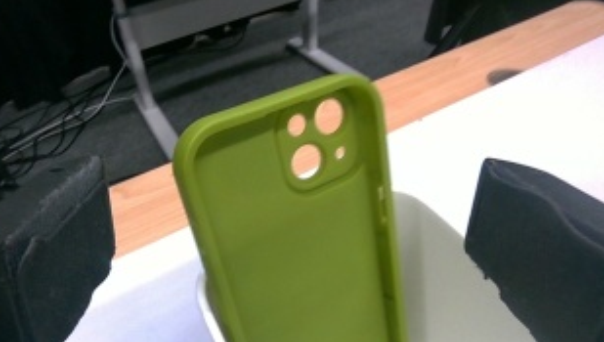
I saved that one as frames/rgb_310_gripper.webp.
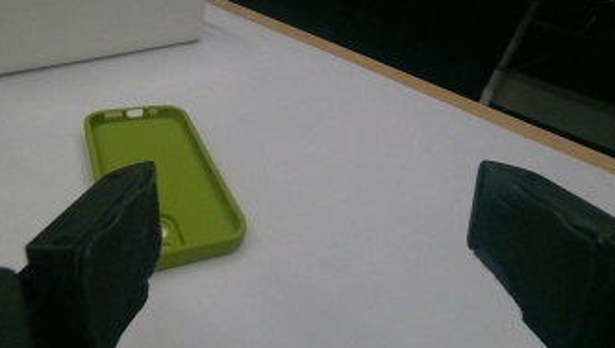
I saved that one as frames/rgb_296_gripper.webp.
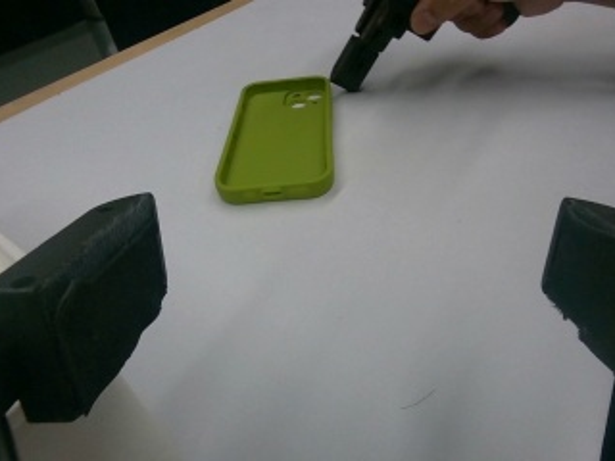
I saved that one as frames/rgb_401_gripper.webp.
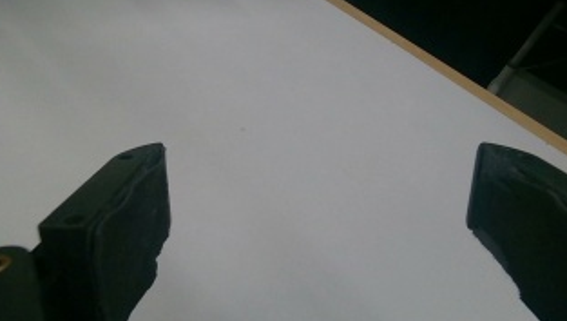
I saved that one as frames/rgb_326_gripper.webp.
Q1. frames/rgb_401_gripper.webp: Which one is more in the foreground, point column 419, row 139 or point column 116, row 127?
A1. Point column 419, row 139.

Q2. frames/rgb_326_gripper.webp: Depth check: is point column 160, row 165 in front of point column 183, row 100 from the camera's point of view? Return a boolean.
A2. True

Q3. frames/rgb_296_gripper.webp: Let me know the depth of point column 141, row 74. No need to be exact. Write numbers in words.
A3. Thirty-seven centimetres.

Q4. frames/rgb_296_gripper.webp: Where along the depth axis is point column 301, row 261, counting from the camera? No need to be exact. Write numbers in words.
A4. Twenty-three centimetres.

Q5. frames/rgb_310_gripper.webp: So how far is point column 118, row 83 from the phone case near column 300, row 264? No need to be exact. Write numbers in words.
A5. One hundred ninety-one centimetres.

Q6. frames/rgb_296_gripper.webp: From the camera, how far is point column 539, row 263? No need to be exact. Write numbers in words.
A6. Eight centimetres.

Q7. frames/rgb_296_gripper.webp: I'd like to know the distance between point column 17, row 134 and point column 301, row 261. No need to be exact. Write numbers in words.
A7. Twenty-two centimetres.

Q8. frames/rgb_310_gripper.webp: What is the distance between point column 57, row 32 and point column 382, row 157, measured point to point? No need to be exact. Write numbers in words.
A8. One hundred eighty-eight centimetres.

